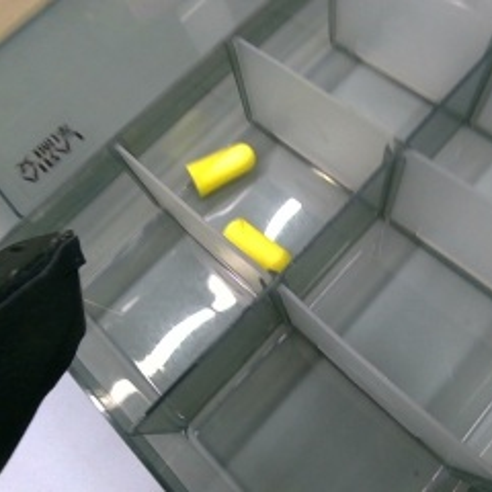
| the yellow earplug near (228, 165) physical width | 1.1 centimetres. |
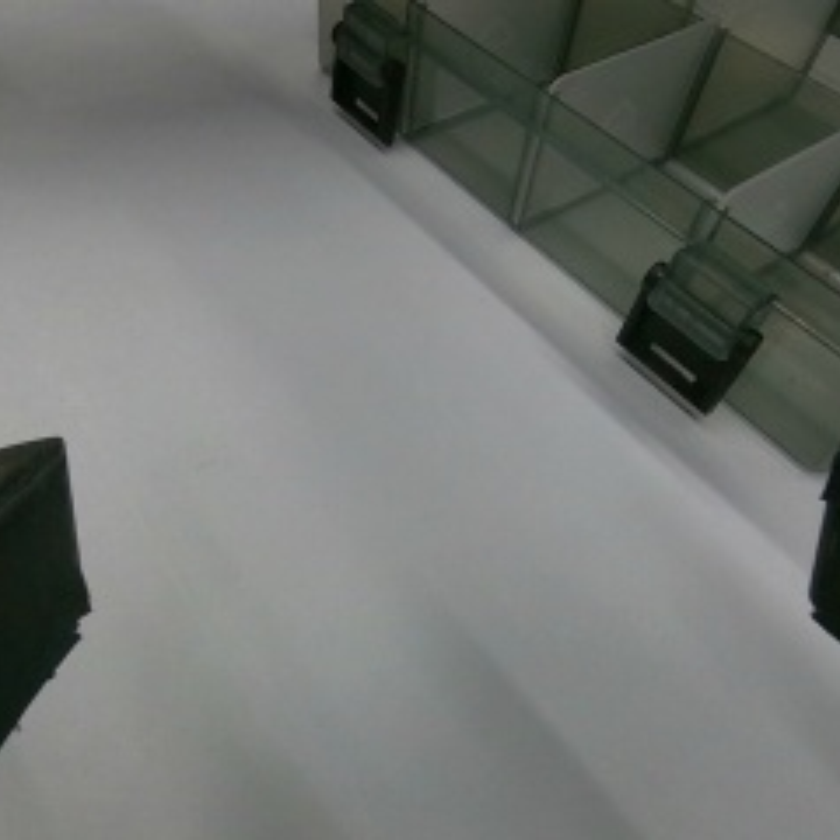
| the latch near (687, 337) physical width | 2.6 centimetres. |
